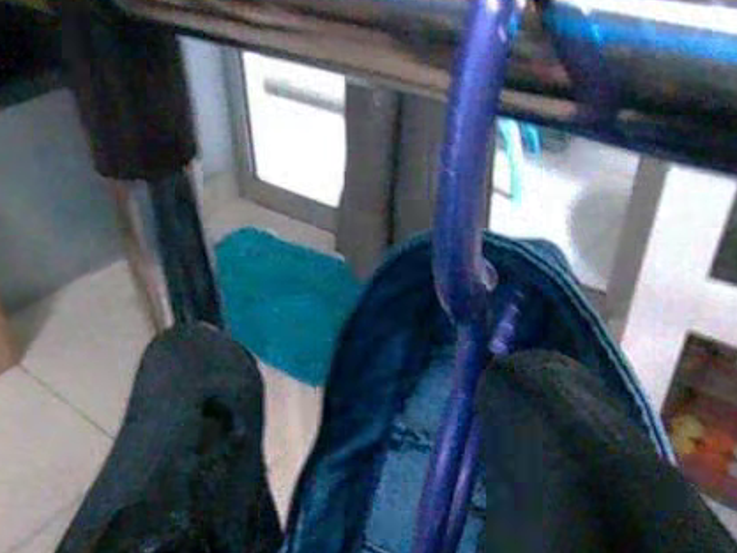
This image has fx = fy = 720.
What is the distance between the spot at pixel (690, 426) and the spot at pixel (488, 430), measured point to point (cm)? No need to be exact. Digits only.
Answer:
93
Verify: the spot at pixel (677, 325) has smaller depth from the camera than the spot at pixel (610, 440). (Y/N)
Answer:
N
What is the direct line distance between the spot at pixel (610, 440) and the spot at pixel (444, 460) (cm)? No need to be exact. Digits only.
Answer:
4
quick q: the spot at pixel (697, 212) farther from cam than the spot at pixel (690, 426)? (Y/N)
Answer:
N
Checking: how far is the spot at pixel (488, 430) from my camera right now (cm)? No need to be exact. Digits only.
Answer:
9
